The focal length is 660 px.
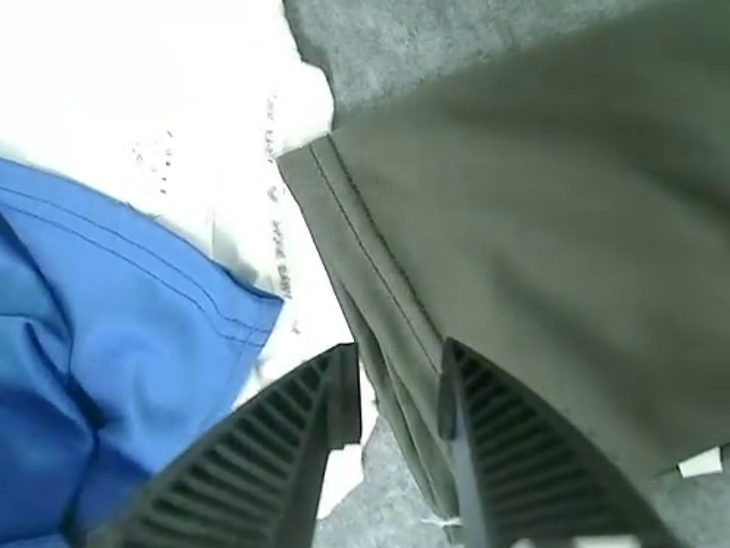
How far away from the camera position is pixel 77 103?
0.22 meters

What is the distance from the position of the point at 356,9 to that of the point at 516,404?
6.01 inches

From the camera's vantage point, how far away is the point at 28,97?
0.735 ft

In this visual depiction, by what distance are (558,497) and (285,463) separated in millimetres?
39

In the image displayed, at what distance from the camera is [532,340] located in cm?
23.4

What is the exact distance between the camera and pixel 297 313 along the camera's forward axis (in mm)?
233

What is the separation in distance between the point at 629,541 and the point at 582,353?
0.16m

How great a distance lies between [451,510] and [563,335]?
0.08m

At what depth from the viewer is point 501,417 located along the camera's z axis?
107 mm

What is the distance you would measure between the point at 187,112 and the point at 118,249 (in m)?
0.05

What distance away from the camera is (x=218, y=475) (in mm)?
96

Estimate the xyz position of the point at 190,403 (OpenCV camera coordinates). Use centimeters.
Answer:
(-6.0, 4.4, 23.4)

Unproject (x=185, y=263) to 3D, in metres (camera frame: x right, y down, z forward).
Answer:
(-0.060, -0.004, 0.226)

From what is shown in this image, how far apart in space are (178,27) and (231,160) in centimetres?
4.4

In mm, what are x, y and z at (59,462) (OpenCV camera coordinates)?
(-104, 64, 235)

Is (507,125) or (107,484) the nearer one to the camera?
(507,125)

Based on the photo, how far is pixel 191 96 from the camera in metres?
0.22

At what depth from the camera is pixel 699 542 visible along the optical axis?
0.25 metres

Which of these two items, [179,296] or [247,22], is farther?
[179,296]

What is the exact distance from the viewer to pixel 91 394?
245mm

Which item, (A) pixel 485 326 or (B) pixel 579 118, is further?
(A) pixel 485 326
